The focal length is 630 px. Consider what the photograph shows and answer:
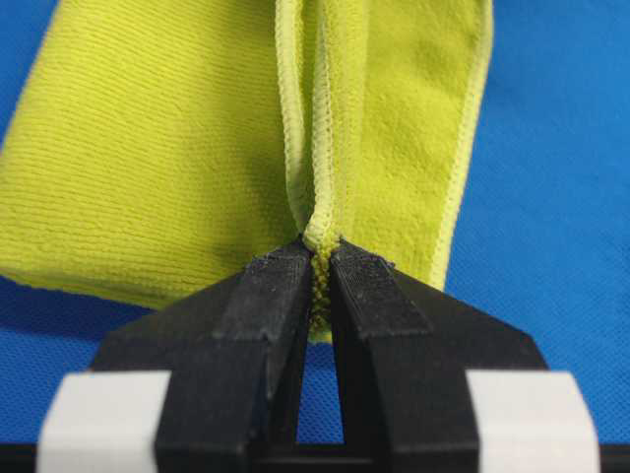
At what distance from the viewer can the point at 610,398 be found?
190 mm

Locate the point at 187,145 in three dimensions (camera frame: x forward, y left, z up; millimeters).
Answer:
(193, 36, 27)

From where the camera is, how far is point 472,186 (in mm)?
209

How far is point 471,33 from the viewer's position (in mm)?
202

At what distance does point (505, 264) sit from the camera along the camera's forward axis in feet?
0.660

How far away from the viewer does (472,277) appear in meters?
0.200

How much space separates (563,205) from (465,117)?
47 millimetres

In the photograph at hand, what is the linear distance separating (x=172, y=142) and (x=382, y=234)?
2.76 inches

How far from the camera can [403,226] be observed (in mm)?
182

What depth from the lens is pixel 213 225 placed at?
7.42 inches

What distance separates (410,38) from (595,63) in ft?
0.239

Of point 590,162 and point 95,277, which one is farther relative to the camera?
point 590,162

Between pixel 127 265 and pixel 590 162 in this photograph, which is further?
pixel 590 162

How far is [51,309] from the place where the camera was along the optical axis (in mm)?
193

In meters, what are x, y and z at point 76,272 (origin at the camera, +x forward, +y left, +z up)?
(0.179, 0.065, -0.011)

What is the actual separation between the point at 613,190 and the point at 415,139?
2.92 inches

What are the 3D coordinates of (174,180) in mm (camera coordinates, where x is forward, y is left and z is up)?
(190, 39, 16)

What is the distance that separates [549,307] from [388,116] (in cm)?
7.9

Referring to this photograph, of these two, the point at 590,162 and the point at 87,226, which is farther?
the point at 590,162

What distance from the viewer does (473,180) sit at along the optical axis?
209 mm

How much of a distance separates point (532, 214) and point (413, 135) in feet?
0.166
